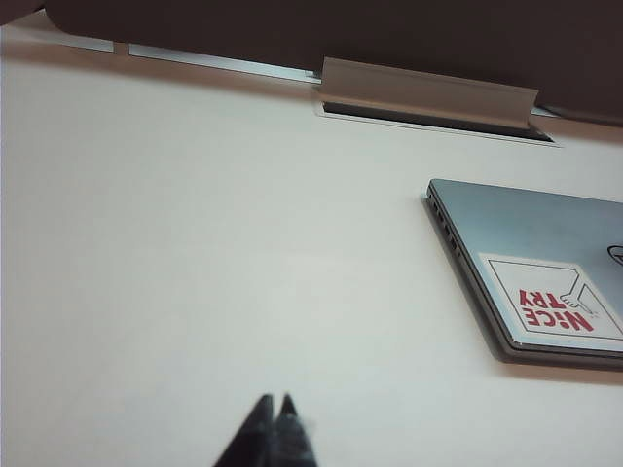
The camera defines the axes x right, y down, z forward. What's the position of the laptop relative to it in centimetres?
[18.8, 1.8, 37.9]
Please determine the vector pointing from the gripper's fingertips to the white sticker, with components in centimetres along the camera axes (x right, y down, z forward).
[18.3, 1.0, 23.7]
